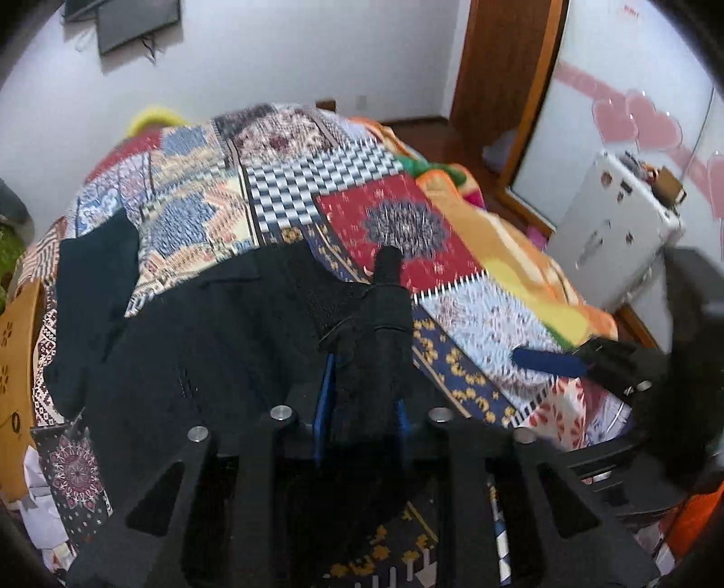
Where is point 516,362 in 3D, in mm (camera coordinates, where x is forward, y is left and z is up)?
(172, -108, -50)

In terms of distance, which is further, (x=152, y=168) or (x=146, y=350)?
(x=152, y=168)

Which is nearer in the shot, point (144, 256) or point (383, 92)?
point (144, 256)

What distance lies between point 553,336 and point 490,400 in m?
0.143

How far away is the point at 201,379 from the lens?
0.491 feet

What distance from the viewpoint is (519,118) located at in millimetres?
1417

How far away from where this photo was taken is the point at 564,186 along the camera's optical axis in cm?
96.0

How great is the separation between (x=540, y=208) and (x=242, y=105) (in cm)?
161.0

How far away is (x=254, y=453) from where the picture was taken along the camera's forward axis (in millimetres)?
56

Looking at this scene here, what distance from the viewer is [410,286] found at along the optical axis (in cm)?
29.8

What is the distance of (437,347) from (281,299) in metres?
0.135

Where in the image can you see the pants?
[217, 344]

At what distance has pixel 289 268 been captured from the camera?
0.218 meters

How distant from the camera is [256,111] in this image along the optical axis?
1.696 ft

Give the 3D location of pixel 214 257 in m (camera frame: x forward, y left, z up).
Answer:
(0.279, 0.167, 0.038)

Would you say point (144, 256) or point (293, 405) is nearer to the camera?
point (293, 405)

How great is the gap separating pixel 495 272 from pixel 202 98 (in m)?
1.460

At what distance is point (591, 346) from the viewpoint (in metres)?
0.146
